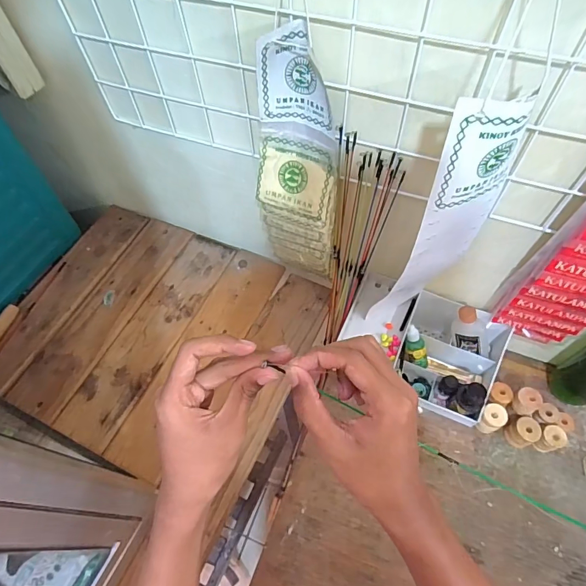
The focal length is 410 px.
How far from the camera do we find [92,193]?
30.31 inches

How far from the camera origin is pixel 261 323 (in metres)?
0.64

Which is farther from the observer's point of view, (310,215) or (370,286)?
(370,286)

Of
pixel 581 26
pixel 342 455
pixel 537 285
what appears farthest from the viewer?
pixel 537 285

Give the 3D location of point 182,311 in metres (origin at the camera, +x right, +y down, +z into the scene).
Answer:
(-0.175, 0.030, 0.649)

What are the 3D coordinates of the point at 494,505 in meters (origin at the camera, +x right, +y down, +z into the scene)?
(0.279, 0.294, 0.568)

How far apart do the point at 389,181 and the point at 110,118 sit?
1.339 feet

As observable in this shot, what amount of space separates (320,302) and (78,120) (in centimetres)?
46.8

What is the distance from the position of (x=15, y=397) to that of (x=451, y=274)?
2.132 feet

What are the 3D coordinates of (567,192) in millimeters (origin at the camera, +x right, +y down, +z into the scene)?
(272, -100, 407)

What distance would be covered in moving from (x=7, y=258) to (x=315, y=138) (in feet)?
1.66

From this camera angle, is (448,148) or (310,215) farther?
(310,215)

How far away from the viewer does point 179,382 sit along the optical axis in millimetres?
281

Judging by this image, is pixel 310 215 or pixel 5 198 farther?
pixel 5 198

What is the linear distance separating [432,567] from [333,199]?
14.72 inches

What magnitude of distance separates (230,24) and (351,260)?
12.40 inches

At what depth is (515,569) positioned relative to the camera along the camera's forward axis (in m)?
0.53

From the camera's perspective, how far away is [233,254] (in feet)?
2.30

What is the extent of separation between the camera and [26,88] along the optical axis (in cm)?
54.3

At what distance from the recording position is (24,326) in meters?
0.65

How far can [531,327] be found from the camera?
22.82 inches

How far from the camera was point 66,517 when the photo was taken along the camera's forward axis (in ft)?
1.15

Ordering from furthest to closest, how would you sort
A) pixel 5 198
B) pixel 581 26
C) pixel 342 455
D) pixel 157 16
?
1. pixel 5 198
2. pixel 157 16
3. pixel 581 26
4. pixel 342 455
